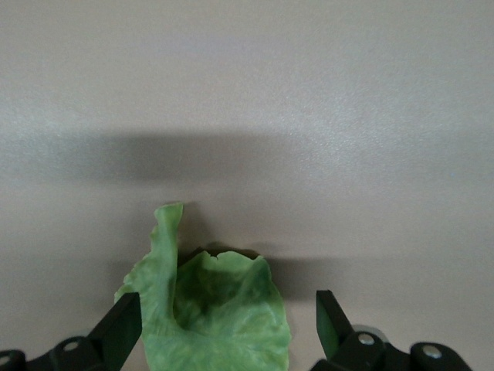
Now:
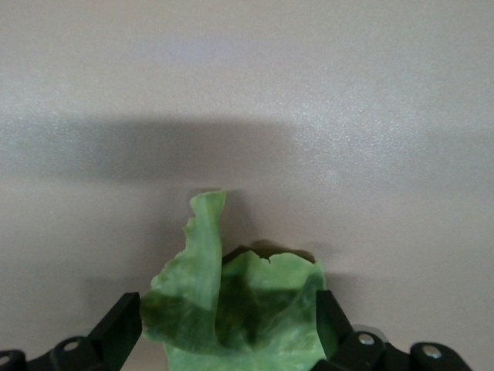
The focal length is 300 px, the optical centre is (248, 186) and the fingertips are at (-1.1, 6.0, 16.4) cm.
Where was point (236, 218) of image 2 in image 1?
[195, 224]
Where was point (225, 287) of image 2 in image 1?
[185, 281]
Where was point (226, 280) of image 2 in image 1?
[186, 275]
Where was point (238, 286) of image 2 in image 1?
[196, 280]
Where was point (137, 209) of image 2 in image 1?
[115, 214]
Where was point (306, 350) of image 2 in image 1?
[256, 332]
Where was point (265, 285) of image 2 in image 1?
[216, 278]
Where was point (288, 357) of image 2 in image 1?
[240, 338]
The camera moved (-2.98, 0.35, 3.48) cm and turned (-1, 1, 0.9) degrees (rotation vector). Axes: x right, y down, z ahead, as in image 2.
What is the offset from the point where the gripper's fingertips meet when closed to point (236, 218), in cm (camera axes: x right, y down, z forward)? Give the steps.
In image 1: (195, 224)
Lens distortion: small
Corrected for the turn = (195, 224) rotated by (1, -1, -0.9) degrees = (190, 220)
Shift in x = 190 - 236 = -46 px
Pixels from centre = 190 - 248 = -58 px
Depth = (focal length * move right - pixels from centre * move ahead) / shift = (300 * (-2.98) - (-58) * 3.48) / (-46) = (-894 - (-201.84)) / (-46) = -692.16 / (-46) = 15.0 cm
Right of the camera = (x - centre x) * depth / focal length = (236 - 248) * 15.0 / 300 = -0.6 cm
Down from the camera = (y - centre y) * depth / focal length = (218 - 186) * 15.0 / 300 = 1.6 cm
From the fingertips = (right, down, depth) - fingertips = (-0.6, 1.6, 15.0) - (-1.1, 6.0, 16.4) = (0.5, -4.4, -1.4) cm
Is that point where the fingertips would close? no
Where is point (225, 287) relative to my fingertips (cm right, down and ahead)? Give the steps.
In image 1: (185, 281)
Lens distortion: small
Corrected for the turn = (185, 281) rotated by (1, -1, -0.9) degrees = (181, 277)
Shift in x = 181 - 225 = -44 px
Pixels from centre = 181 - 248 = -67 px
Depth = (focal length * move right - pixels from centre * move ahead) / shift = (300 * (-2.98) - (-67) * 3.48) / (-44) = (-894 - (-233.16)) / (-44) = -660.84 / (-44) = 15.0 cm
Right of the camera = (x - centre x) * depth / focal length = (225 - 248) * 15.0 / 300 = -1.1 cm
Down from the camera = (y - centre y) * depth / focal length = (287 - 186) * 15.0 / 300 = 5.0 cm
From the fingertips = (right, down, depth) - fingertips = (-1.1, 5.0, 15.0) - (-1.1, 6.0, 16.4) = (0.0, -1.0, -1.4) cm
Is that point where the fingertips would close? maybe
